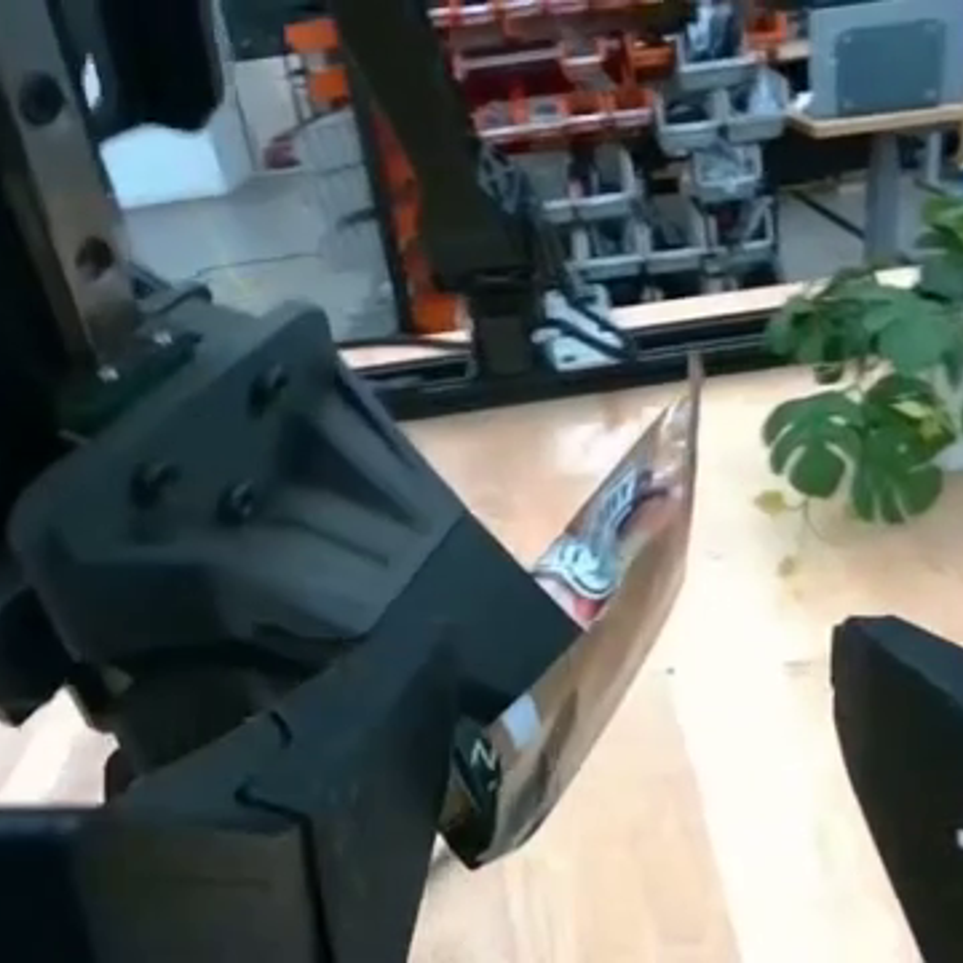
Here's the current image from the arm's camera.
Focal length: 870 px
In which lateral direction, left or right, does the small leafy plant seen at [934, 357] sit relative to the gripper?

right

Still short of the small leafy plant seen at [934, 357] after the jaws advance 200 mm straight ahead?

yes

